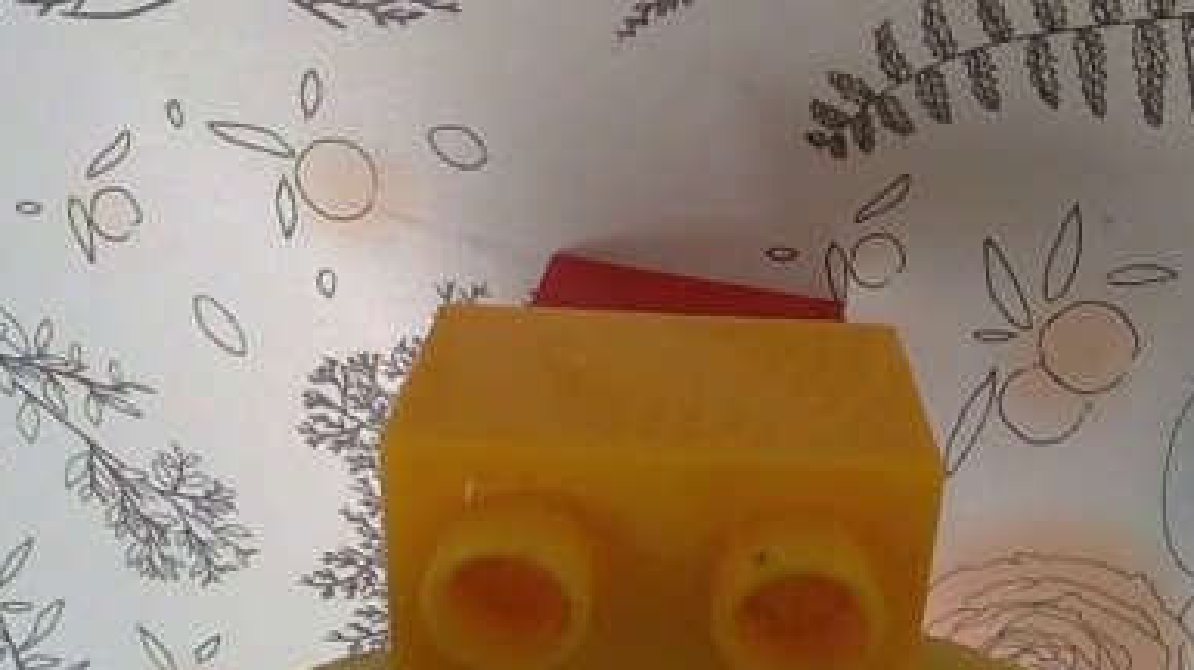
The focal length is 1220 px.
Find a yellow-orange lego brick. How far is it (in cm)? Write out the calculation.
Location: (662, 519)
Endpoints: (395, 649), (919, 649)
Apparent size = 919 - 395 = 524 px
Physical size: about 3.1 cm
Depth = focal length * physical size / apparent size = 1220 * 3.1 / 524 = 7.2 cm
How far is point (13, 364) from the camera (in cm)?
14.0
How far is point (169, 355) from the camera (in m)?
0.137
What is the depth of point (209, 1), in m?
0.125
